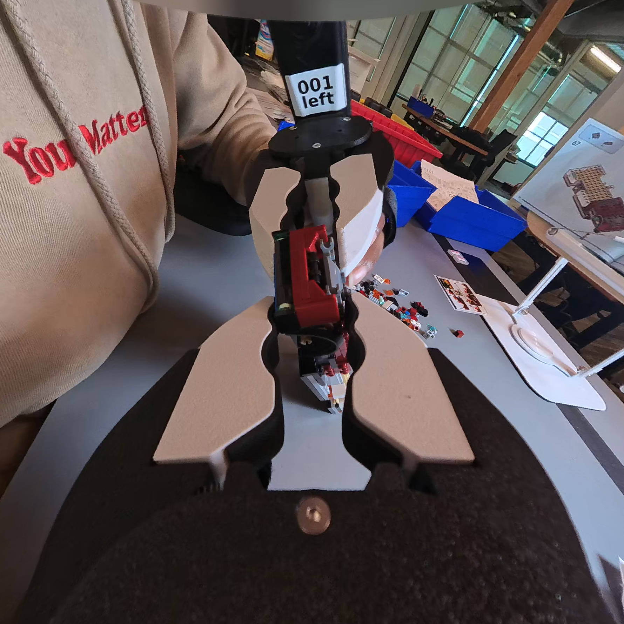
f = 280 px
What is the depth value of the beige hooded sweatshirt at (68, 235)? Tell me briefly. Somewhere near 6.1 inches.
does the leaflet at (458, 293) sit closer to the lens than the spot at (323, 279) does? No.
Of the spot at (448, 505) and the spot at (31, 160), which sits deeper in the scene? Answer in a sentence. The spot at (31, 160) is farther.
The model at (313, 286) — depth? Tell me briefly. Depth: 4.3 inches.
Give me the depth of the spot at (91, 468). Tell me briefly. 2.4 inches, roughly.
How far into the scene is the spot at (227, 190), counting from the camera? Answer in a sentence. I'd say 14.7 inches.
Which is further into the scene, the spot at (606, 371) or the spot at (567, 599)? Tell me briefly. The spot at (606, 371), I'd say.
